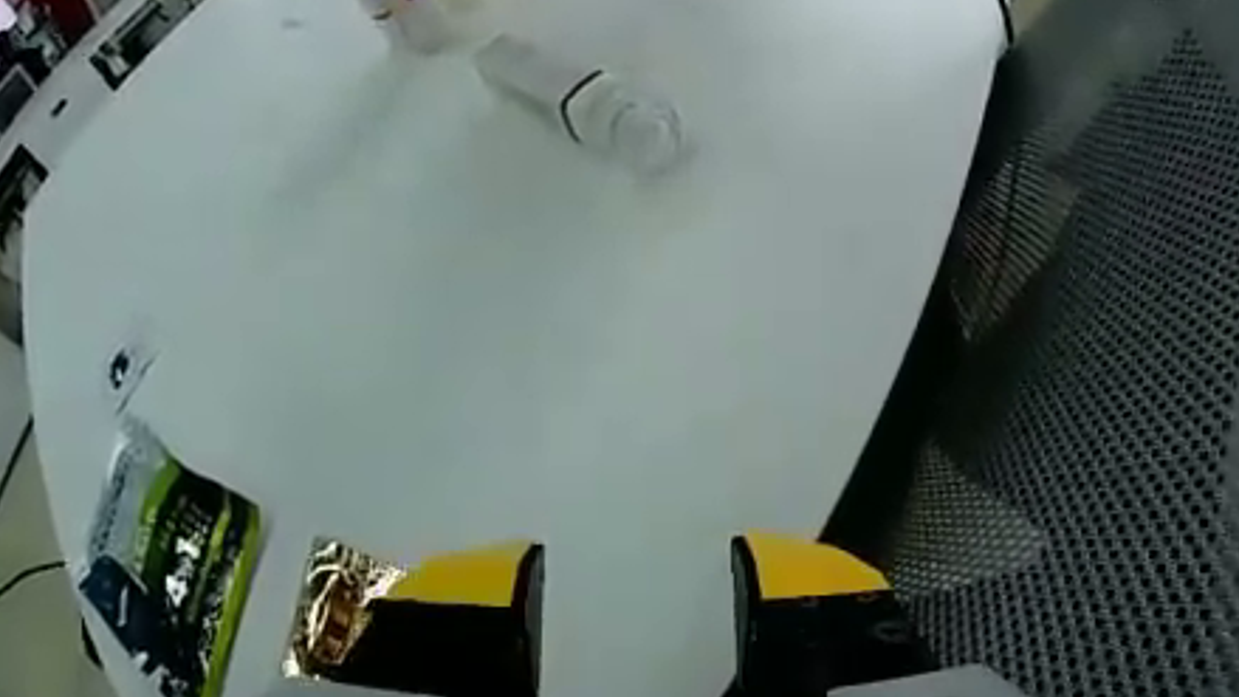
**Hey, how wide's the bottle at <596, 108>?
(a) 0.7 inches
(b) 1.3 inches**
b

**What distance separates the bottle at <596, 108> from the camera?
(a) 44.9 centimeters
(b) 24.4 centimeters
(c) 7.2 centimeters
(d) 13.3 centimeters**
b

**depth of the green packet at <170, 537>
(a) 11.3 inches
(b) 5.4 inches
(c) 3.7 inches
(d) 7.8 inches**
d

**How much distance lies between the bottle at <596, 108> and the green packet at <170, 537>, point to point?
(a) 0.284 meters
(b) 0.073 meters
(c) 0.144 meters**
a

